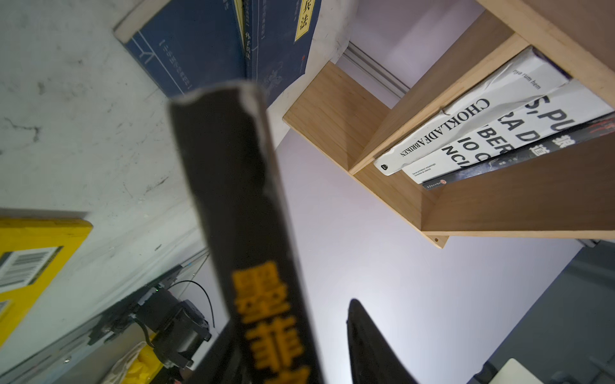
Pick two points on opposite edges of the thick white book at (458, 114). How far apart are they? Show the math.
True size ≈ 23.6 cm
Opposite edges: (374, 163), (550, 63)
Apparent size = √((550 − 374)² + (163 − 63)²) = 202 px
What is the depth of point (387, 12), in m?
0.510
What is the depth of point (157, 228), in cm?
32.5
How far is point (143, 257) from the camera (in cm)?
34.0
